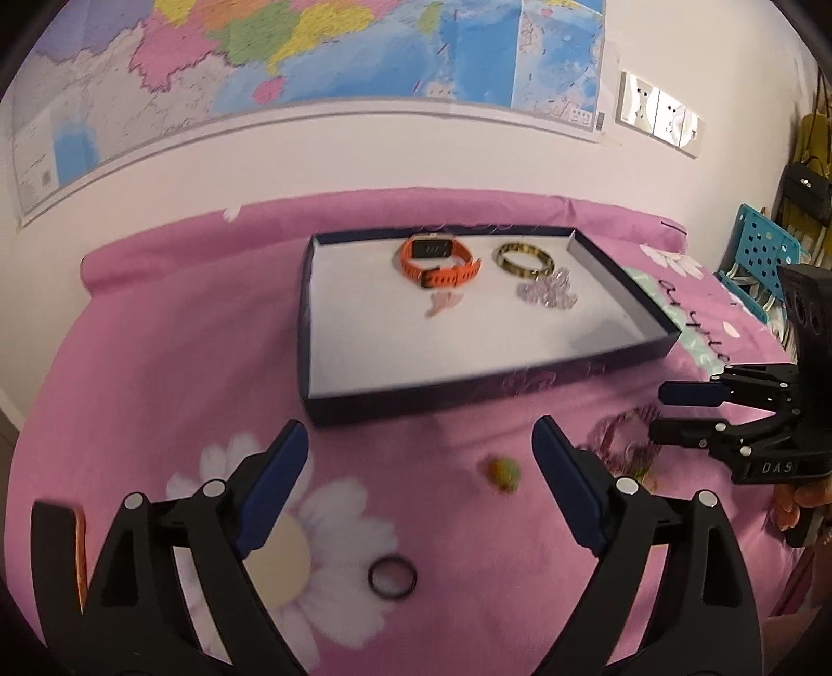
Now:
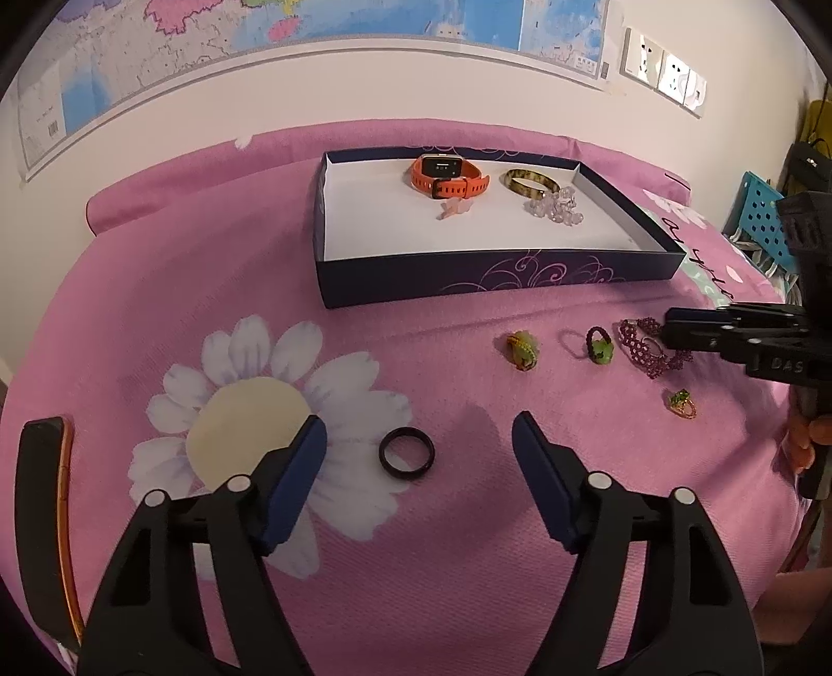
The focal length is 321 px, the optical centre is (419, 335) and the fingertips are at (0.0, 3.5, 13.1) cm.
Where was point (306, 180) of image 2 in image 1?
[294, 264]
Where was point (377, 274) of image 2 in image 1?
[362, 405]
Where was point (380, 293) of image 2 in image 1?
[367, 417]
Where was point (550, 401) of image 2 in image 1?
[529, 520]
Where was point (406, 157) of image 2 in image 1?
[396, 237]
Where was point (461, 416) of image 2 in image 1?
[443, 541]
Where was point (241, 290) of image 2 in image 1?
[233, 401]
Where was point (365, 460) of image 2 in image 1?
[356, 582]
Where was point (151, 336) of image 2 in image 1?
[149, 438]
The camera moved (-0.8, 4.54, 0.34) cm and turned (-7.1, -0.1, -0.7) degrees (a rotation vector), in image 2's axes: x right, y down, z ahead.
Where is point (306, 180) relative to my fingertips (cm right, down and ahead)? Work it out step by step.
Same point in image 1: (294, 264)
Lens distortion: too large to triangulate
Depth ≈ 26.2 cm
Right of the camera ≈ -10.6 cm
Down from the camera ≈ -14.6 cm
Offset = (right, down, depth) - fingertips = (-10.6, -14.6, 26.2) - (0.0, 3.5, 13.1) = (-10.6, -18.1, 13.1) cm
Between the fingers? no
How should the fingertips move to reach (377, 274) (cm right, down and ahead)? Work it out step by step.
Same point in image 1: (362, 405)
Lens distortion: small
Without the rotation = (362, 405) rotated by (7.1, 0.1, 0.7) degrees = (363, 364)
Parallax in y = 364 - 274 = 90 px
Pixels from centre = 364 - 335 = 29 px
Depth = (focal length · move down - pixels from centre · move ahead) / parallax = (321 · 4.54 - 29 · 0.34) / 90 = (1457.34 - 9.86) / 90 = 1447.48 / 90 = 16.1 cm
Right of the camera = (x - centre x) · depth / focal length = (377 - 419) · 16.1 / 321 = -2.1 cm
Down from the camera = (y - centre y) · depth / focal length = (274 - 335) · 16.1 / 321 = -3.1 cm
Offset = (right, down, depth) - fingertips = (-2.1, -3.1, 16.1) - (0.0, 3.5, 13.1) = (-2.1, -6.6, 3.0) cm
Between the fingers? no
